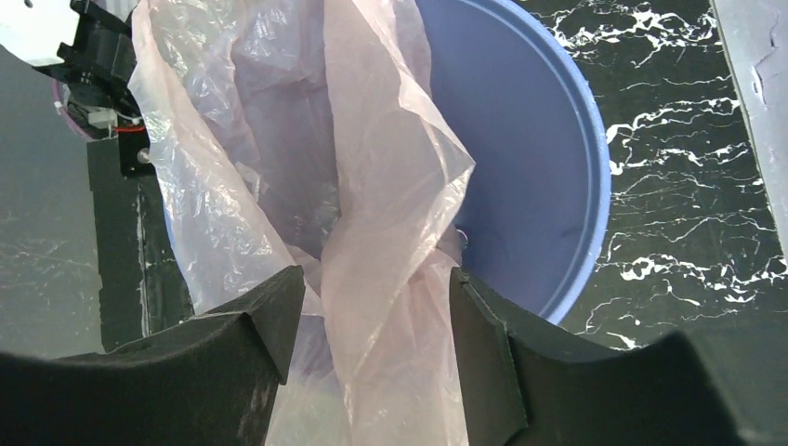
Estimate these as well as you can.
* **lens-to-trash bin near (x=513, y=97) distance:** 27.3cm
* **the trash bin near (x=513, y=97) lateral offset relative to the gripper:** 9.1cm to the right
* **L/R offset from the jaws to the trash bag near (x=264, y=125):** 7.9cm to the left
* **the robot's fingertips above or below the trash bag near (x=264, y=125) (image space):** below
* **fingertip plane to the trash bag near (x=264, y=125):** 14.7cm
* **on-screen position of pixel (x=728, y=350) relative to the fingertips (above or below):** below
